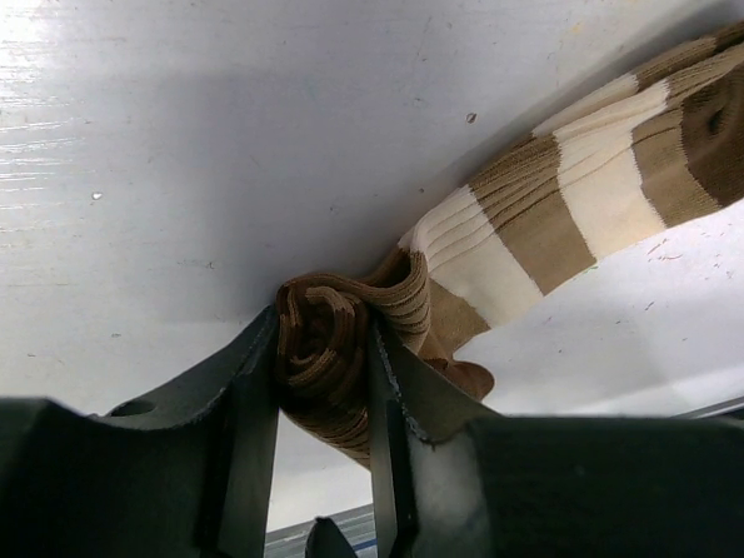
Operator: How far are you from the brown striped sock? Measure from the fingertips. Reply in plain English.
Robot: Measured from the fingertips, the brown striped sock is 0.104 m away.
